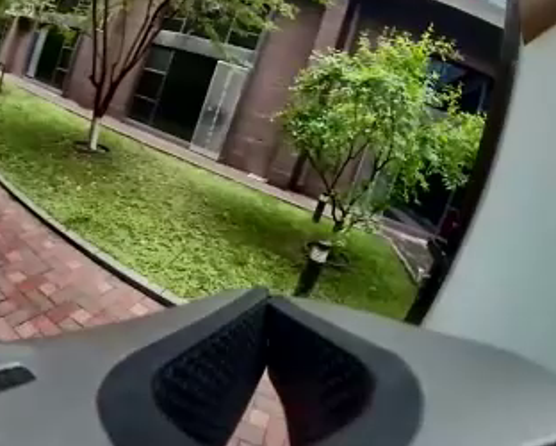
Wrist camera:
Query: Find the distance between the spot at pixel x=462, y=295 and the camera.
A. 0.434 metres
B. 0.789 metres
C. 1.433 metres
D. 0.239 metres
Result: A. 0.434 metres
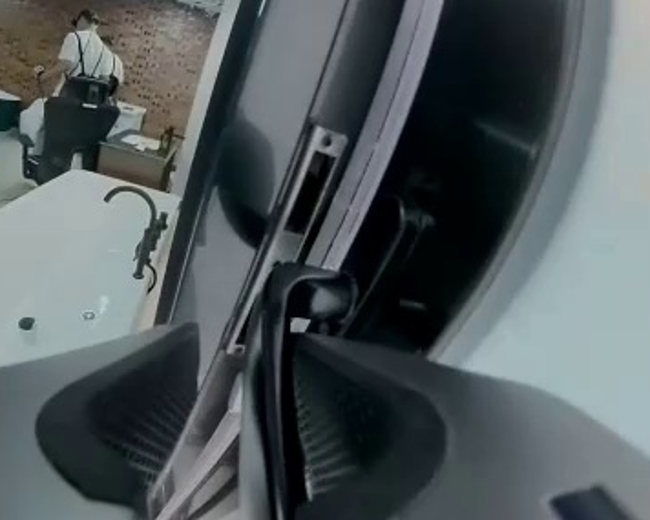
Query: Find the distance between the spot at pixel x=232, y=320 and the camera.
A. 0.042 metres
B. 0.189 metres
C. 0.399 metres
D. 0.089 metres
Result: B. 0.189 metres
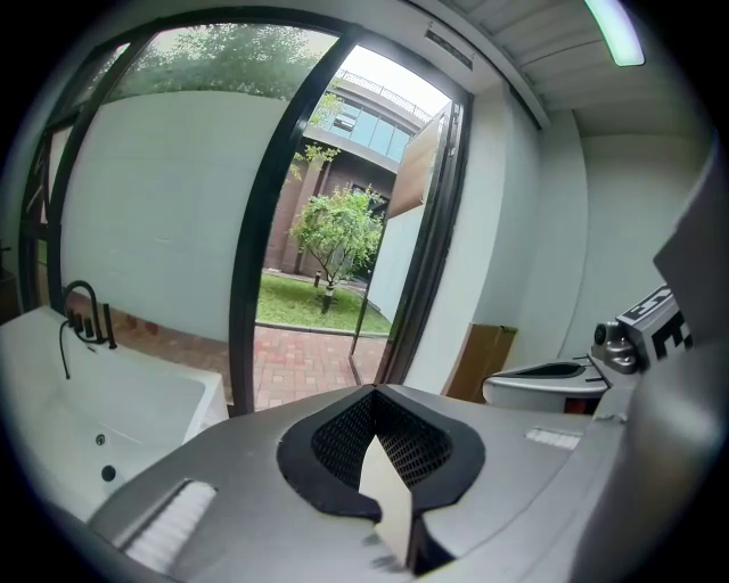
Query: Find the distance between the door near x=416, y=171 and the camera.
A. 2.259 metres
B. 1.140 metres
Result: B. 1.140 metres
